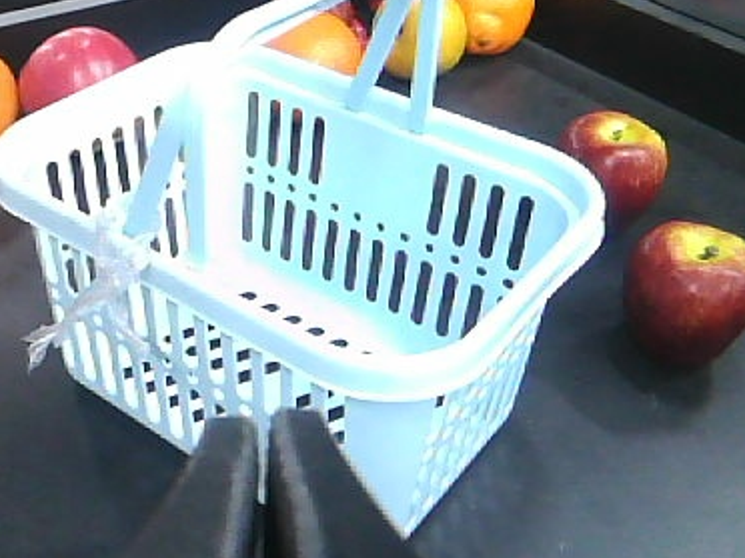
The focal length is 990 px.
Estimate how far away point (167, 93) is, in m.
0.58
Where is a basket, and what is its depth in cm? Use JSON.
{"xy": [271, 233], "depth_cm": 64.3}
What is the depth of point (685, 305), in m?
0.55
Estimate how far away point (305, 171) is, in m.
0.60
